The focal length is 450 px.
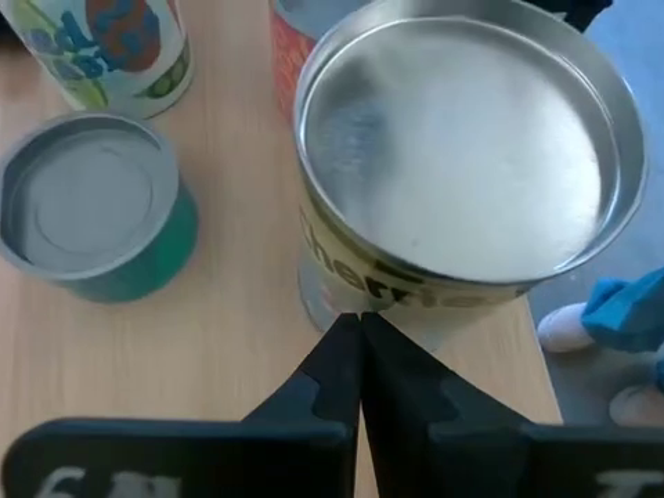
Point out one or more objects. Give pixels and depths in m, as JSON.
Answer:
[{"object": "white-labelled can", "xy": [104, 50], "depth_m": 0.167}, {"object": "green can", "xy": [89, 208], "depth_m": 0.151}]

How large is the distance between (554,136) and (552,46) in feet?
0.071

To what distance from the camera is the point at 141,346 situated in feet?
0.535

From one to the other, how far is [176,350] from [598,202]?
0.461ft

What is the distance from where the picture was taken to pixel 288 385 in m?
0.068

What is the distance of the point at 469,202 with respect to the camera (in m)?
0.089

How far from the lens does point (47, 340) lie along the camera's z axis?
16.3 cm

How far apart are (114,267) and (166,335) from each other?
3.7cm

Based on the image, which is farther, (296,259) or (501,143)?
(296,259)

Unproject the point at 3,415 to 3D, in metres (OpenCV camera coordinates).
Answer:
(-0.218, 0.111, 0.284)

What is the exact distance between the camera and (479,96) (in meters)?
0.099

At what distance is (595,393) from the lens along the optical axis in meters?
1.059

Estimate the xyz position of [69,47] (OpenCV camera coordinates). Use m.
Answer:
(-0.097, -0.074, 0.161)

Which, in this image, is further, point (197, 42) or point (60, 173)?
point (197, 42)

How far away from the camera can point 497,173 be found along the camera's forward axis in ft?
0.303

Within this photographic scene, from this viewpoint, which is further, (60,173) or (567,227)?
(60,173)

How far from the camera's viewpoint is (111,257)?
0.473 ft

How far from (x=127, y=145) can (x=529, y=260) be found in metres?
0.141
